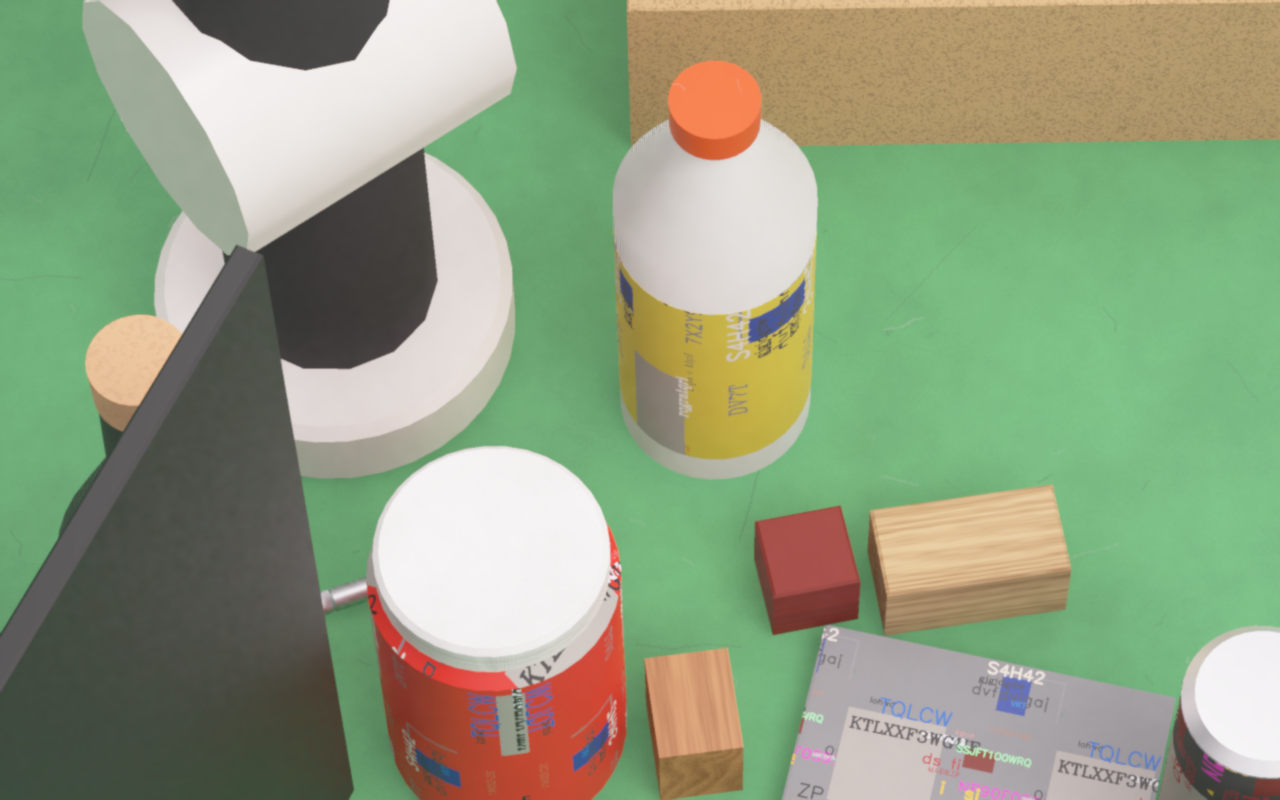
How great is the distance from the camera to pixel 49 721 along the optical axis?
1160mm

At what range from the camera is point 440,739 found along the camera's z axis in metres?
1.486

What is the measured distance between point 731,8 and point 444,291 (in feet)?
0.471

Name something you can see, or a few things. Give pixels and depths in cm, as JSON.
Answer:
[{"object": "jar", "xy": [499, 630], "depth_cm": 143.1}, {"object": "bottle", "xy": [715, 280], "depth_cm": 149.4}]

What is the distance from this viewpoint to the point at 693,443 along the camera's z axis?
5.222ft

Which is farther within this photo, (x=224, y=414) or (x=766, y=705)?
(x=766, y=705)

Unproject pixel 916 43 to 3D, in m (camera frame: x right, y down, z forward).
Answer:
(0.099, -0.128, 1.622)

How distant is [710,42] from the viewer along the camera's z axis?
162.0 centimetres

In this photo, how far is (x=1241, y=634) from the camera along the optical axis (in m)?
1.431

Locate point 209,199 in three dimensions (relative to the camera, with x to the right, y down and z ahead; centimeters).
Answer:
(-14.0, -6.5, 147.1)

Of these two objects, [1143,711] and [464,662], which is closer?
[464,662]

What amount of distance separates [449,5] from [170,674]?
302 mm

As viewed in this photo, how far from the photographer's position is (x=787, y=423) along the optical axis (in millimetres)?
1601

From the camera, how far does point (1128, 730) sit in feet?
5.087

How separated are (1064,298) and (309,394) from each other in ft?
0.916

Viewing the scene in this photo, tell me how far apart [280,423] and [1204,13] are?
0.490 m

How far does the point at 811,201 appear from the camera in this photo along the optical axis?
150.6cm
